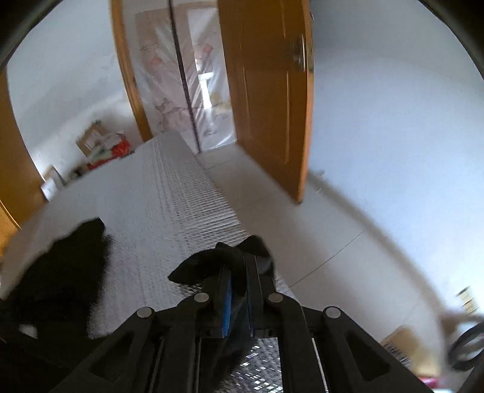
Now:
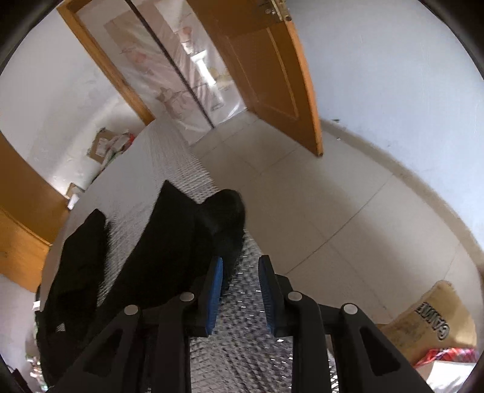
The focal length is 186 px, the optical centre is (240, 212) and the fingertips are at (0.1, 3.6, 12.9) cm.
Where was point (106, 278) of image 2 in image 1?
[102, 298]
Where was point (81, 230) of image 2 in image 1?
[78, 236]
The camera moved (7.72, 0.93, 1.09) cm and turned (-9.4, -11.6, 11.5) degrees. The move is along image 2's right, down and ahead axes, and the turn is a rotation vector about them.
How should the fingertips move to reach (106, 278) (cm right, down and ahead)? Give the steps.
Match in image 1: (102, 298)
Lens distortion: too large to triangulate
Depth ≈ 18.5 cm
Right of the camera ≈ -17.6 cm
Down from the camera ≈ 8.7 cm
From the fingertips = (right, down, depth) - fingertips = (-17.6, 8.7, 18.5) - (0.1, 3.6, 12.9) = (-17.7, 5.1, 5.6) cm
If I closed now, would that point be between the fingertips? no
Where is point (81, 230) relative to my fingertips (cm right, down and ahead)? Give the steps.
Match in image 1: (78, 236)
Lens distortion: too large to triangulate
Depth ≈ 20.3 cm
Right of the camera ≈ -24.0 cm
Down from the camera ≈ 2.8 cm
From the fingertips = (right, down, depth) - fingertips = (-24.0, 2.8, 20.3) - (0.1, 3.6, 12.9) = (-24.1, -0.8, 7.4) cm
If I closed now, would that point be between the fingertips? no
